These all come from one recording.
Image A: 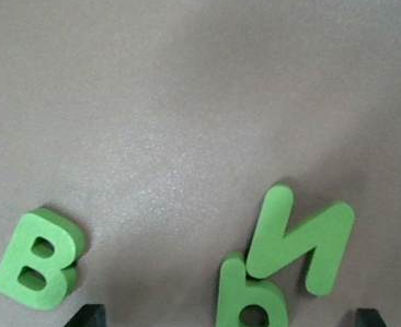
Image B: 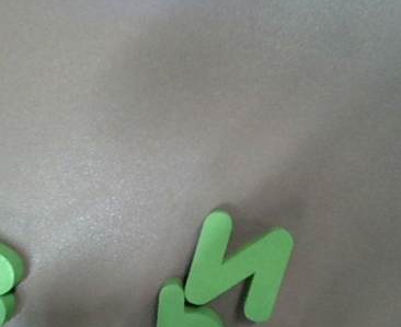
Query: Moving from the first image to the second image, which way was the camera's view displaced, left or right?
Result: Right
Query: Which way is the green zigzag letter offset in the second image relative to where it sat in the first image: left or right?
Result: Left
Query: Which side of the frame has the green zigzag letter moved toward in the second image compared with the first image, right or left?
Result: Left
